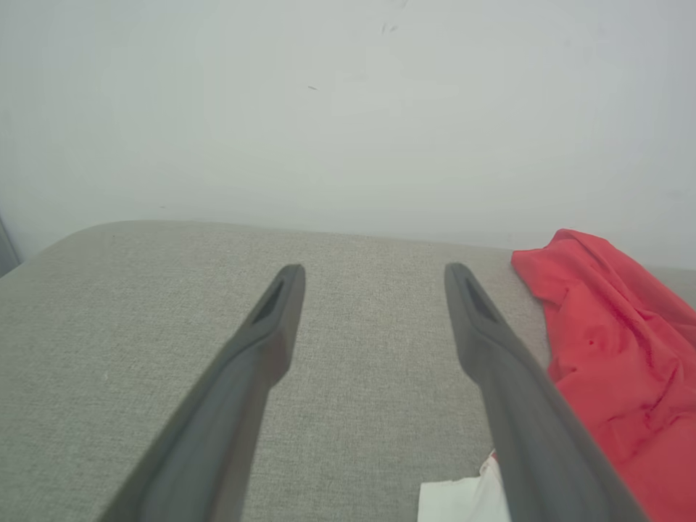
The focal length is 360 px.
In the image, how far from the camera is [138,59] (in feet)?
1.75

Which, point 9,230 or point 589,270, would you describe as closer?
point 589,270

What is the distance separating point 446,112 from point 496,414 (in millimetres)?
543

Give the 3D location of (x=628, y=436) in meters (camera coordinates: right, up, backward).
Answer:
(0.180, -0.114, -0.210)

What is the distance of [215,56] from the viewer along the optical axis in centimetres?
52.3

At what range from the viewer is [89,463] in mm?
224

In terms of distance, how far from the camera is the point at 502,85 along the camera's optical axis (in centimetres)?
50.0

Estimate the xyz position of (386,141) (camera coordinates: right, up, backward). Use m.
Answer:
(0.060, 0.192, -0.562)

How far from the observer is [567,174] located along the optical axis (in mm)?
559

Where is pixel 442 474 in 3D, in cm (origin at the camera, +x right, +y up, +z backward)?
(5.8, -13.2, -21.6)

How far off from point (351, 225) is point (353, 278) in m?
0.28

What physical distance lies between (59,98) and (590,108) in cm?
83.0

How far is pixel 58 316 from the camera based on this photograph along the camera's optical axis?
0.33 meters

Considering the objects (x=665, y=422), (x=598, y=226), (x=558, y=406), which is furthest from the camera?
(x=598, y=226)

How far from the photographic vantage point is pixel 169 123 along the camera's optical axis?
0.58 metres

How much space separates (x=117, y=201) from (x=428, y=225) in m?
0.56

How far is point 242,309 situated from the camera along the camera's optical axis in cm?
33.4

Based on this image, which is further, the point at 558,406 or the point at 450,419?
the point at 450,419

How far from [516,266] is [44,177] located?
79.0 cm

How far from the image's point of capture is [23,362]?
28.5 cm

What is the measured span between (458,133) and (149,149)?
50.4 centimetres

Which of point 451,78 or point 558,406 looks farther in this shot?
point 451,78

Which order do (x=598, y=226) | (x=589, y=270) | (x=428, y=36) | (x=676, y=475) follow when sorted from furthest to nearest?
1. (x=598, y=226)
2. (x=428, y=36)
3. (x=589, y=270)
4. (x=676, y=475)
